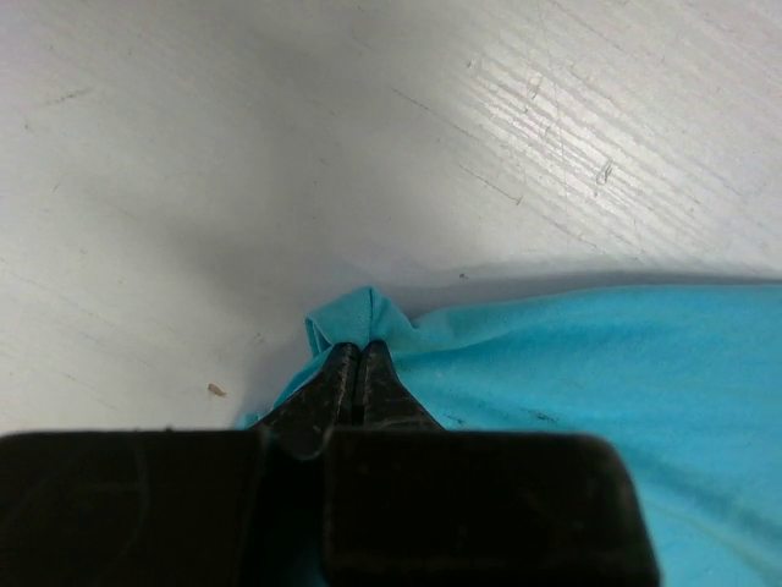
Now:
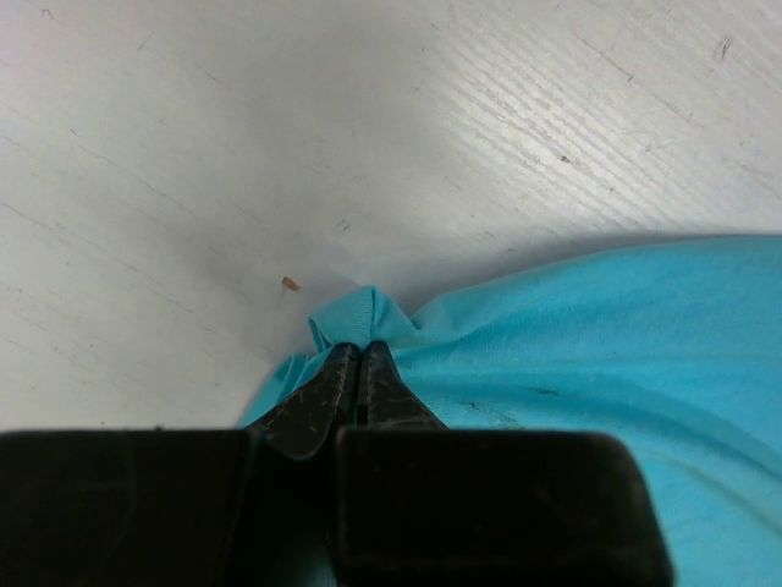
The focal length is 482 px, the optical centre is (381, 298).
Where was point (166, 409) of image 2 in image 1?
hidden
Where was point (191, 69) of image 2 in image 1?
[103, 204]
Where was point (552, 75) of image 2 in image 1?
[442, 201]
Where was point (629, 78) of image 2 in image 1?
[517, 202]
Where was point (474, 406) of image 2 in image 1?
hidden
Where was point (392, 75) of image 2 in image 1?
[289, 205]
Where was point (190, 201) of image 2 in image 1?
[115, 319]
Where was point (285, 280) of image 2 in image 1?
[210, 387]
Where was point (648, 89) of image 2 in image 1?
[536, 212]
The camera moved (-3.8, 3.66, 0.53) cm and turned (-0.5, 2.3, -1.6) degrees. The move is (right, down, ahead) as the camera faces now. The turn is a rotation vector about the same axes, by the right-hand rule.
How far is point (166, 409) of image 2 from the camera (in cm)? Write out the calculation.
Same point in image 1: hidden, so can't triangulate
Depth ≈ 19.8 cm
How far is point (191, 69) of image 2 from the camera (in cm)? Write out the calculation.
Same point in image 1: (103, 204)
Lens distortion: small
Corrected for the turn = (103, 204) rotated by (0.5, -2.3, 1.6) degrees = (79, 189)
Disparity in y = 189 − 69 = 120 px
Pixels from centre = 189 − 298 = -109 px
Depth = (focal length × move down − pixels from centre × move ahead) ÷ disparity = (482 × 3.66 − (-109) × 0.53) ÷ 120 = (1764.12 − (-57.77)) ÷ 120 = 1821.89 ÷ 120 = 15.2 cm
